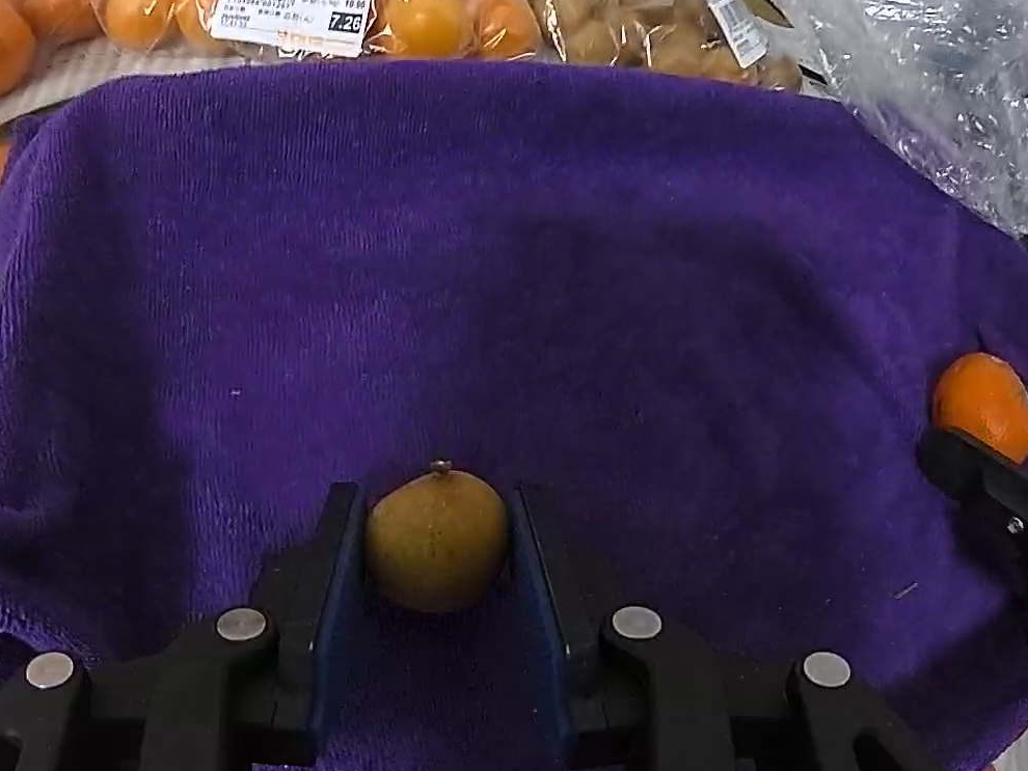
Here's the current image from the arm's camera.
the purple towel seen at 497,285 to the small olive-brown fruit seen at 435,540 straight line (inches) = 3.1
